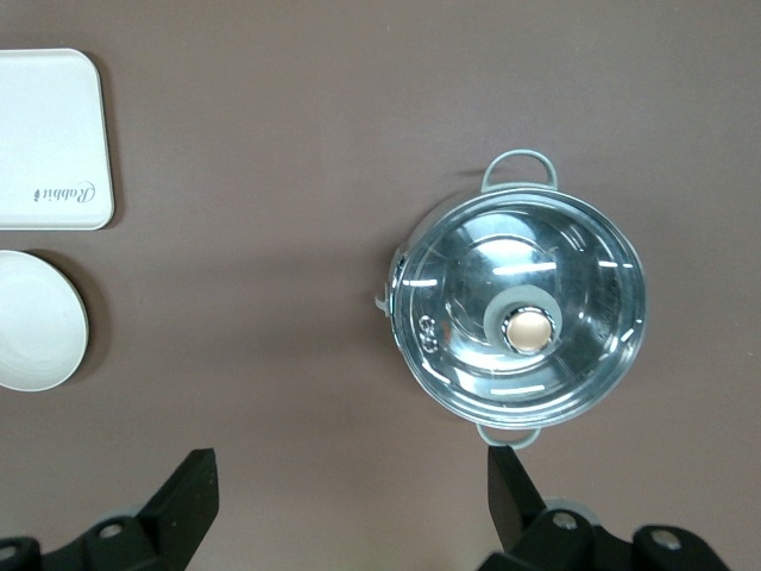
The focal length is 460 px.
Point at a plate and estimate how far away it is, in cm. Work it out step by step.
Position in the image: (43, 318)
Edges: (43, 261), (43, 389)
Size in the image = 389 - 261 = 128 px
Actual size ≈ 18.3 cm
Distance from the camera = focal length · actual size / size in the image = 460 · 18.3 / 128 = 65.8 cm
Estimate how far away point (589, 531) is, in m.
0.10
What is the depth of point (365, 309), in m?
0.59
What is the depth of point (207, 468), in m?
0.14
